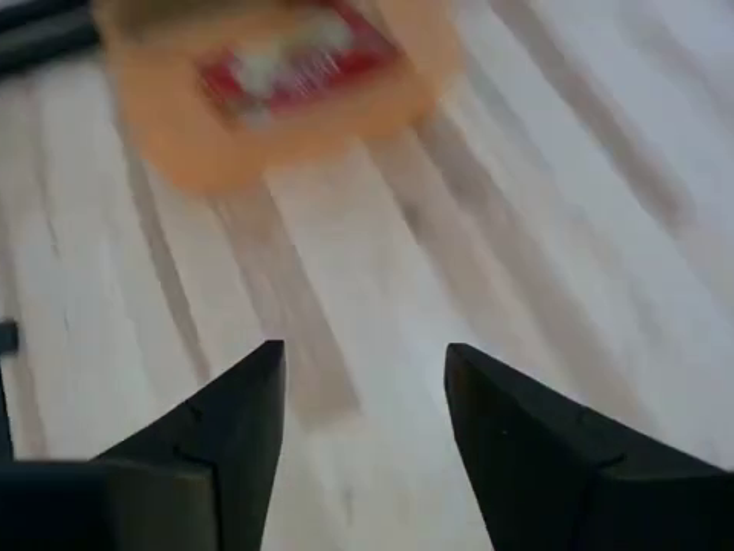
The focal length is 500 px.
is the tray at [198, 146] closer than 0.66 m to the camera yes
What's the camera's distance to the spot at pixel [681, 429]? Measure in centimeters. Around 34.3 cm.
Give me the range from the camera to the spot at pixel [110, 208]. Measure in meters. Close to 0.385 m.
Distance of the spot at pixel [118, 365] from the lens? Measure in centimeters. It's about 33.9 cm away.
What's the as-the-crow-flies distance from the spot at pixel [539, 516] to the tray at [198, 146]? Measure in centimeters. They're about 36.3 cm apart.
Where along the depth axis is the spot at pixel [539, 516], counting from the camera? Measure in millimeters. Looks like 71 mm.
